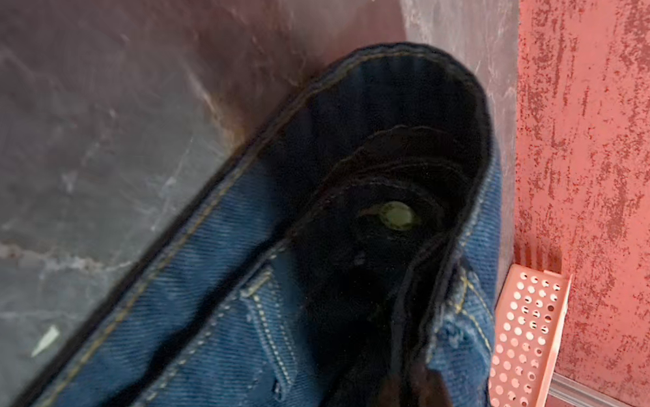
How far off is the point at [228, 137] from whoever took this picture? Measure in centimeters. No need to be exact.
It's about 14 cm away.
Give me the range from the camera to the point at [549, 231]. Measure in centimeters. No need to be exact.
The point at [549, 231] sits about 59 cm away.
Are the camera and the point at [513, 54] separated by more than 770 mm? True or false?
False
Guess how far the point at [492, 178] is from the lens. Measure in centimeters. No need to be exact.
Approximately 11 cm.
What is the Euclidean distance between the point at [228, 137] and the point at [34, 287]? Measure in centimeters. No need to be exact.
About 6 cm, straight-line.
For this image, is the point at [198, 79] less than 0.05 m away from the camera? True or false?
False
